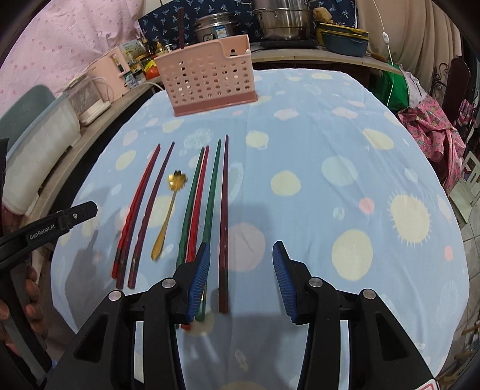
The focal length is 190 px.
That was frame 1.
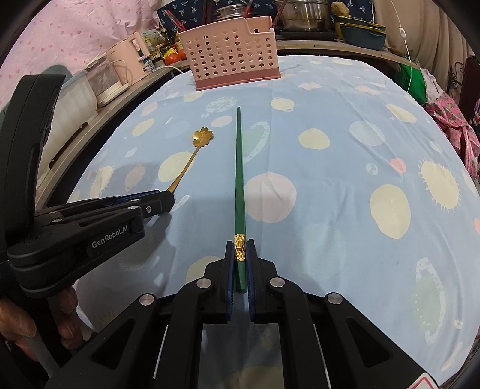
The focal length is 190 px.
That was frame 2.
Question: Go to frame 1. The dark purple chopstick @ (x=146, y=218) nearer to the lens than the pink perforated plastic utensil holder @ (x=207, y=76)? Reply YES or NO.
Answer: YES

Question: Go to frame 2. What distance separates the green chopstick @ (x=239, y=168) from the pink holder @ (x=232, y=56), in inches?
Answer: approx. 10.8 inches

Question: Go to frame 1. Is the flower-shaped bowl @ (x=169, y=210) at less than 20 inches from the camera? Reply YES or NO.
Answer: YES

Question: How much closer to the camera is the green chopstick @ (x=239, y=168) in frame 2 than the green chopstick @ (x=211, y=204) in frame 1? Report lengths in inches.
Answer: 1.4 inches

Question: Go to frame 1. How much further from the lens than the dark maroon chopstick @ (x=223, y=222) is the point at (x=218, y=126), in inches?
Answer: approx. 4.2 inches

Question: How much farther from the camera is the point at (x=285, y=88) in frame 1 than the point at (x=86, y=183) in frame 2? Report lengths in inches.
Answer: 4.2 inches

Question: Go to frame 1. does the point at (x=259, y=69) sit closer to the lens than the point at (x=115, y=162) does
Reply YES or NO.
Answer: NO

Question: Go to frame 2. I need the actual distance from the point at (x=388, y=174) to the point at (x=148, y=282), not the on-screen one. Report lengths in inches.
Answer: approx. 9.0 inches

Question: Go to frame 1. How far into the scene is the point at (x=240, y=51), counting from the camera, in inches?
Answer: approx. 11.5 inches

